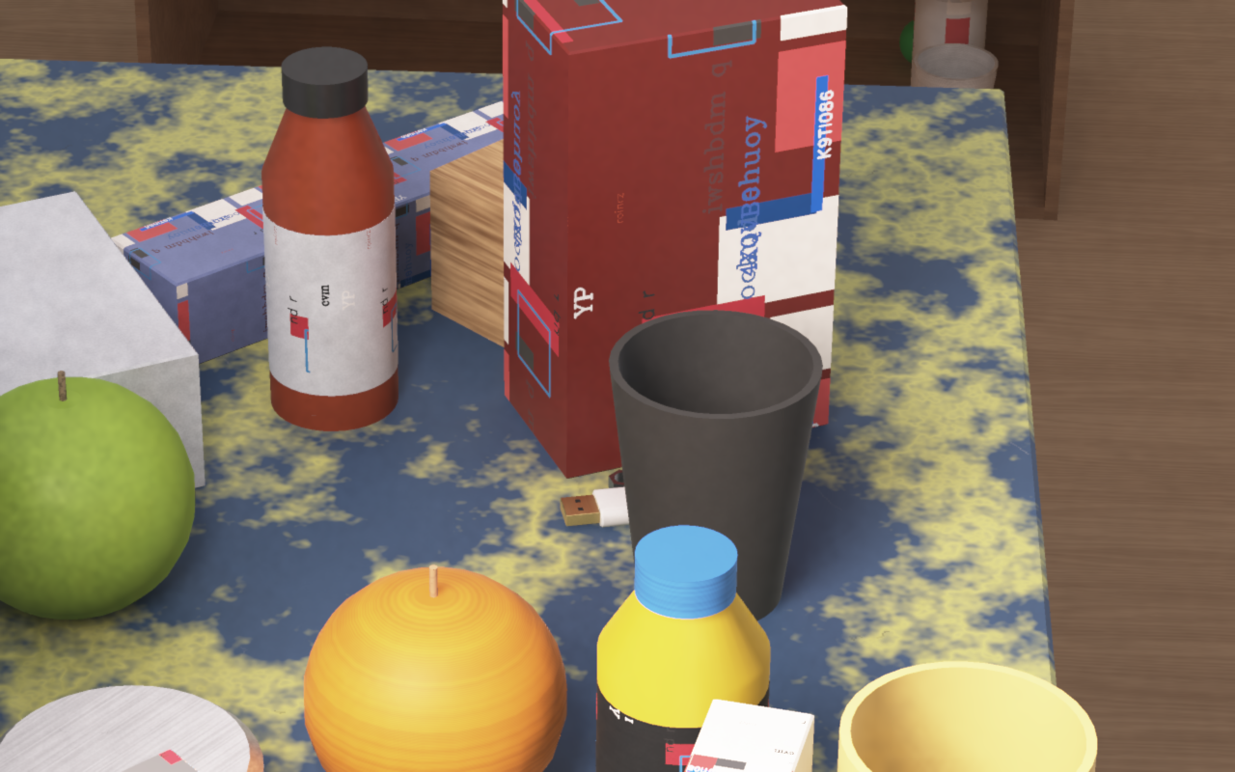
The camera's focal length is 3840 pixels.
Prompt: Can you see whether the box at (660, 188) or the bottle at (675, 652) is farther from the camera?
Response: The box.

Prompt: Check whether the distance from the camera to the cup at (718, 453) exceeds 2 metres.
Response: No.

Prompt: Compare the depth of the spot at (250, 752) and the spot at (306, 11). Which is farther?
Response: The spot at (306, 11).

